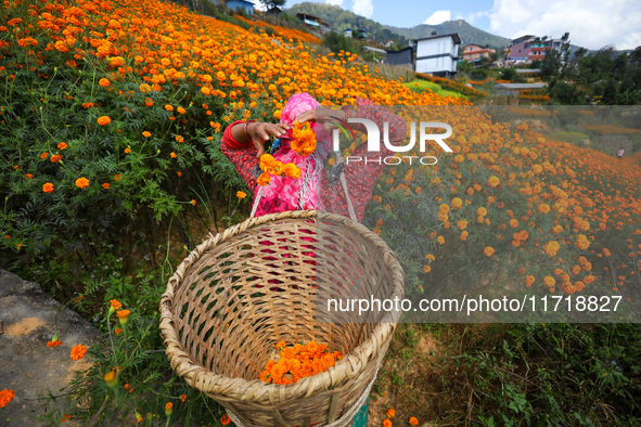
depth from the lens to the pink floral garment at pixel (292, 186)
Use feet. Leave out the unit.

3.9

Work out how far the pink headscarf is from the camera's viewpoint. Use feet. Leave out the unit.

3.8

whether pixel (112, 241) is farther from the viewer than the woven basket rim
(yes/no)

Yes

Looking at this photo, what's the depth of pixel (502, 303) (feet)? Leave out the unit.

4.5

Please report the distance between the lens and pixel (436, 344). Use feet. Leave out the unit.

4.7

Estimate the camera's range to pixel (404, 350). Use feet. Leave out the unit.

4.5

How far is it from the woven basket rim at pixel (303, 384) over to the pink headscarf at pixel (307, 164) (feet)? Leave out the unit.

2.4

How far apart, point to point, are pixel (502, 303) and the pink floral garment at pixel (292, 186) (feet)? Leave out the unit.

3.4

